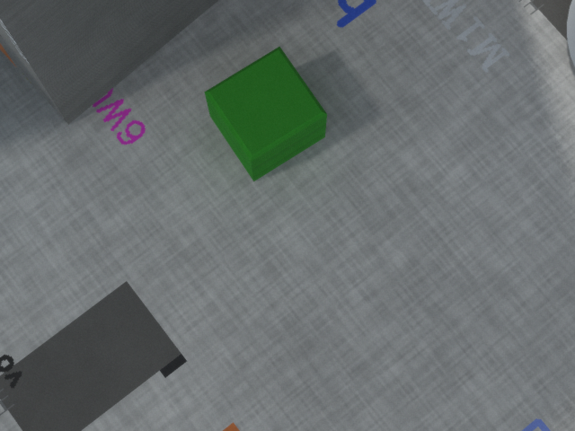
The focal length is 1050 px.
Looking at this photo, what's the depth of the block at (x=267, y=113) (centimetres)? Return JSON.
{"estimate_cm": 38.4}
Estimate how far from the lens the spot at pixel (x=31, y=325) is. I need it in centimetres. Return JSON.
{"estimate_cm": 39.6}
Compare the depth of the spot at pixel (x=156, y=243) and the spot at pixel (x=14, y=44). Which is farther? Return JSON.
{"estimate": "spot at pixel (x=156, y=243)"}
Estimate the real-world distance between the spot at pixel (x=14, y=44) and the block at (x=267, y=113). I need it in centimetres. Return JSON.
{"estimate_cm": 9.3}
